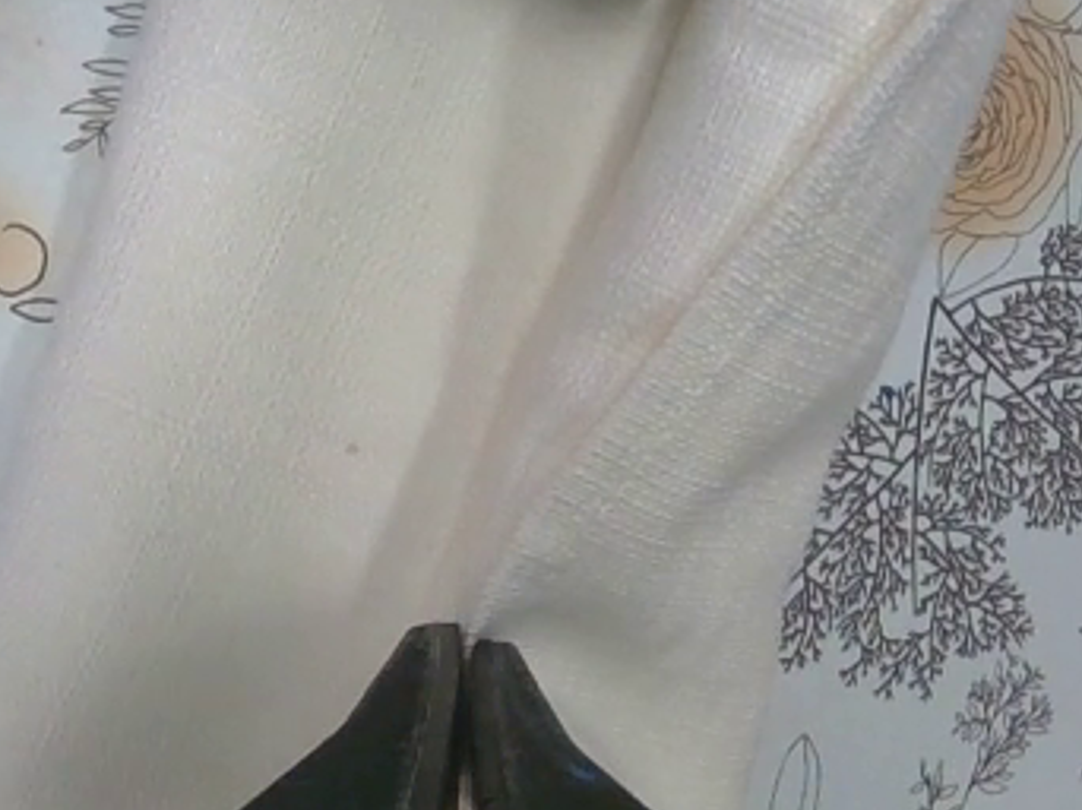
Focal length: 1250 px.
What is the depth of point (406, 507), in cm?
16.2
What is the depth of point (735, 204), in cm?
13.7
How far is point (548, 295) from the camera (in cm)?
16.1
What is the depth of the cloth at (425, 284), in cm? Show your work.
Real size ≈ 9.3 cm
Endpoints: (106, 197), (851, 401)
Size in the image = √((851 − 106)² + (401 − 197)²) = 772 px
Distance from the camera = focal length × real size ÷ size in the image = 1250 × 9.3 ÷ 772 = 15.1 cm
